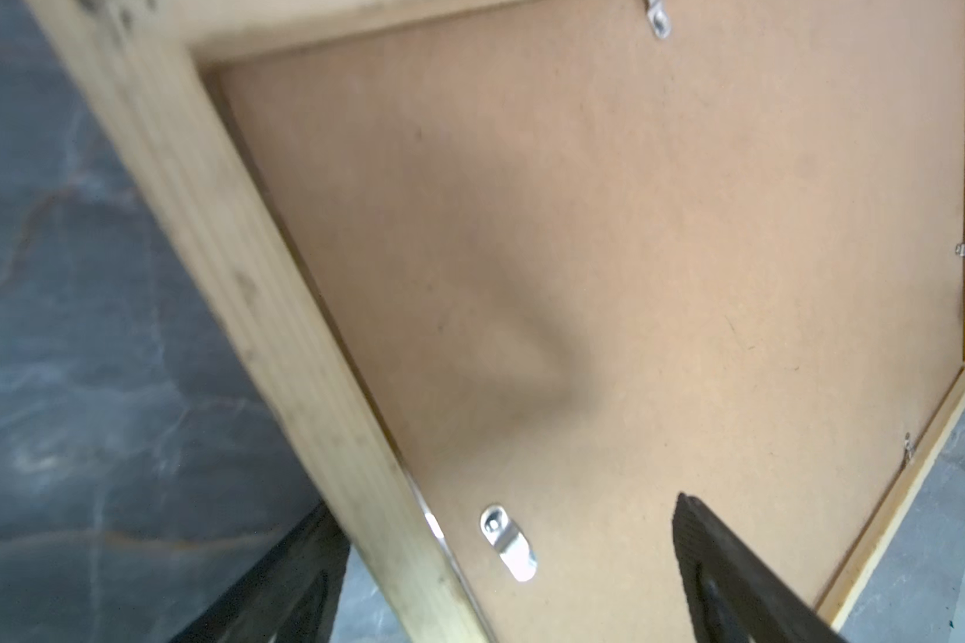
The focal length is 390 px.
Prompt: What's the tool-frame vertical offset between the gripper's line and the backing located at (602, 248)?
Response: 0.043 meters up.

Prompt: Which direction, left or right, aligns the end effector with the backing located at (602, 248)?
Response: I'd say right.

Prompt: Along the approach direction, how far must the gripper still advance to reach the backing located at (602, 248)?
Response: That'd be 0.054 meters.

